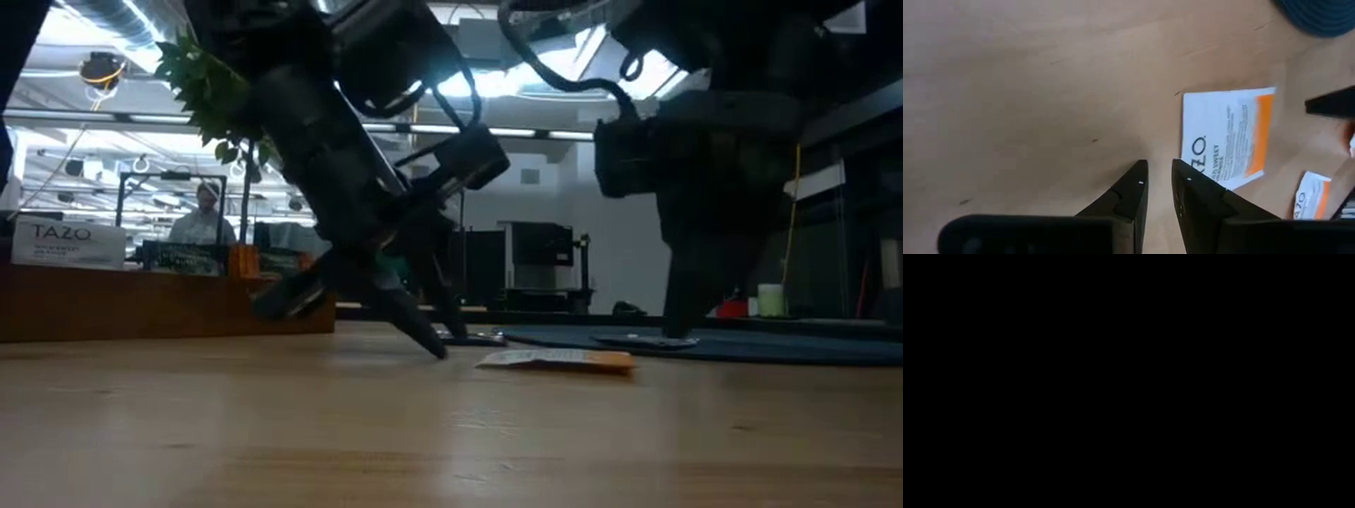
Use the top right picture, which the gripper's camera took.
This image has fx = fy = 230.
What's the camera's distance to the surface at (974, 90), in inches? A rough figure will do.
The camera is 3 inches from the surface at (974, 90).

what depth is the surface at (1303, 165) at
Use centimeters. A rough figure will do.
23 centimeters, roughly.

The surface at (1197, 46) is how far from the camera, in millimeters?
111 millimeters or so.

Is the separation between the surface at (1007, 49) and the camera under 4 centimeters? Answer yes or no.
no

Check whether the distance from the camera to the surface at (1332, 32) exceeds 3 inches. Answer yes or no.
yes

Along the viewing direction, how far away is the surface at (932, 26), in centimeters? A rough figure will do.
Close to 6 centimeters.

